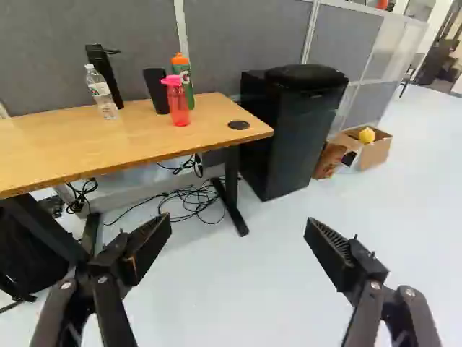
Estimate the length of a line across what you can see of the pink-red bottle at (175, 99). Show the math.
True size ≈ 6.8 cm
Edge pixels: (168, 102), (185, 97)
Apparent size = √((185 − 168)² + (102 − 97)²) = 18 px
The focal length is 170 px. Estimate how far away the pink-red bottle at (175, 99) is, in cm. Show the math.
Depth = focal length × true size ÷ apparent size = 170 × 6.8 ÷ 18 = 64.2 cm
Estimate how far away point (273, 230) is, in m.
1.164
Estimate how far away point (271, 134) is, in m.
0.718
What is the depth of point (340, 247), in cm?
13.2
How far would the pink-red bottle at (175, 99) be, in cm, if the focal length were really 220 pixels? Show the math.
Depth = focal length × true size ÷ apparent size = 220 × 6.8 ÷ 18 = 83.1 cm
